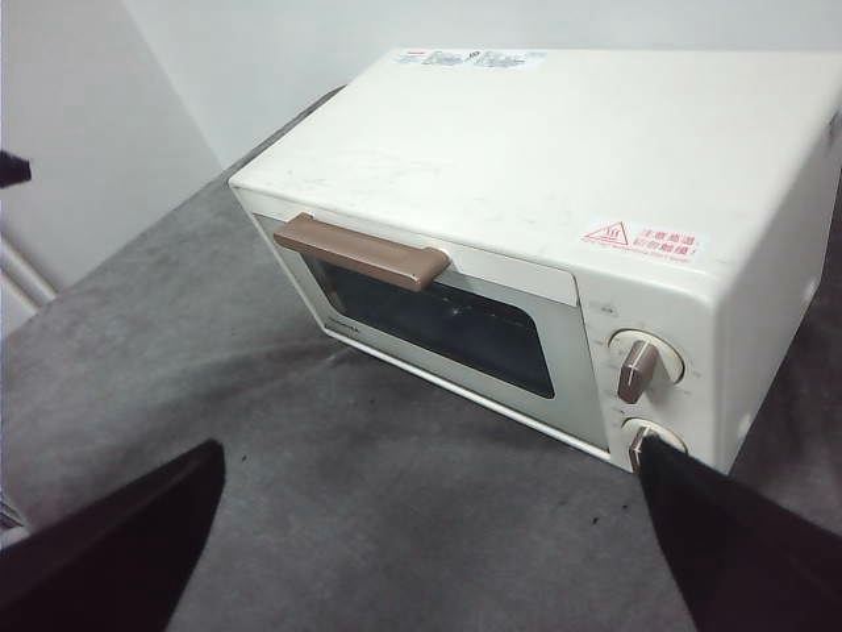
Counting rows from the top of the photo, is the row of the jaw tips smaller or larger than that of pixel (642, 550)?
Smaller.
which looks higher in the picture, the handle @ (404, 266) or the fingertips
The handle @ (404, 266).
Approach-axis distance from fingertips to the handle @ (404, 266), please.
Roughly 219 mm.
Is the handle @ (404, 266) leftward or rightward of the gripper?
Left.
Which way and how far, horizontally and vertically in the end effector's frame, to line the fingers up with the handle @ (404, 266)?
Left by 16 mm; down by 24 mm.
